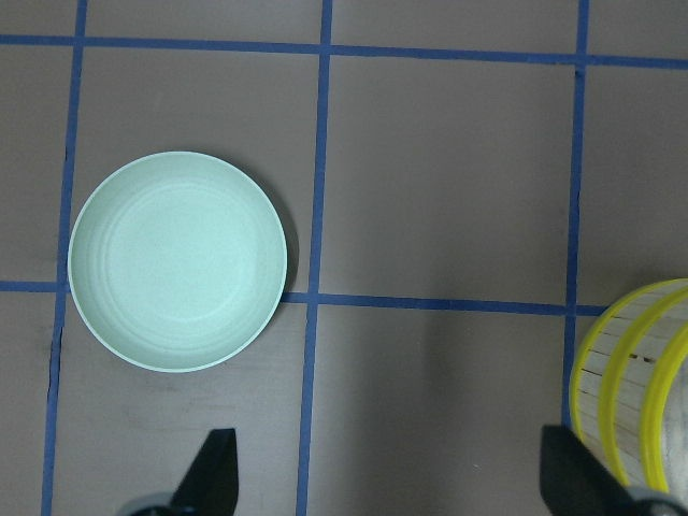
Q1. How far away from the viewer does pixel <548, 192> sit?
(a) 37.9 in
(b) 26.6 in
(c) 54.1 in
(d) 18.6 in
A1. d

Q2. Length of the straight line joining pixel <548, 192> and pixel <431, 313>?
(a) 3.8 in
(b) 10.5 in
(c) 6.3 in
A2. c

Q3. Find the real distance, not the image one, between pixel <570, 350> and pixel <297, 307>.
(a) 21.2 in
(b) 10.2 in
A3. b

Q4. From the viewpoint of this shot, is pixel <199, 201> under 30 in away?
(a) Yes
(b) No
A4. a

